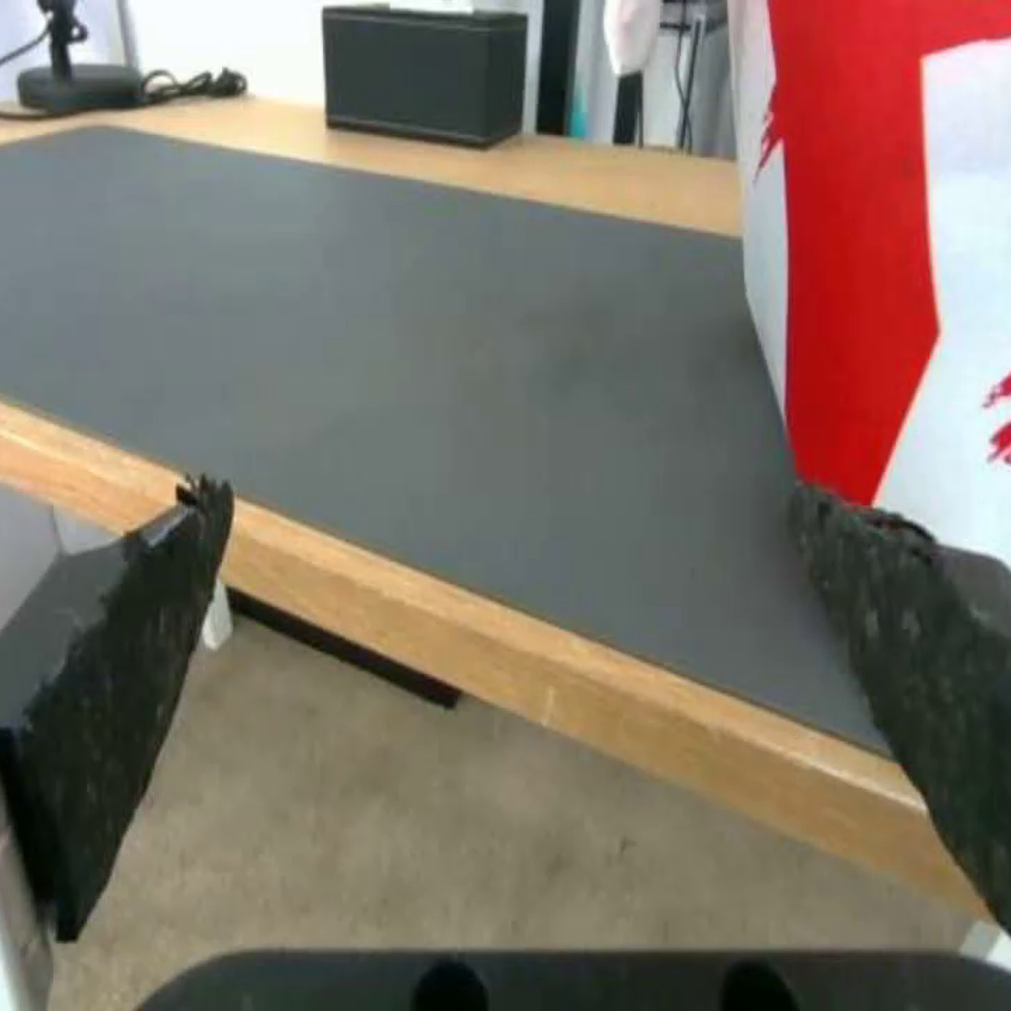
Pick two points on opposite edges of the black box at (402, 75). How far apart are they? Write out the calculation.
True span ≈ 22.7 cm
Edges: (326, 72), (524, 81)
Span in pixels = √((524 - 326)² + (81 - 72)²) = 198 px
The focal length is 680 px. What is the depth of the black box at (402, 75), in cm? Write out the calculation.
Depth = focal length · true span / span in pixels = 680 · 22.7 / 198 = 78.0 cm
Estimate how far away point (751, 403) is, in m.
0.361
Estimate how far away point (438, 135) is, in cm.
75.7
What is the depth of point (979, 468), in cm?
18.2
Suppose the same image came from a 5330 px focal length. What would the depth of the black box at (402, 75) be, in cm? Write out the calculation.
Depth = focal length · true span / span in pixels = 5330 · 22.7 / 198 = 611.1 cm
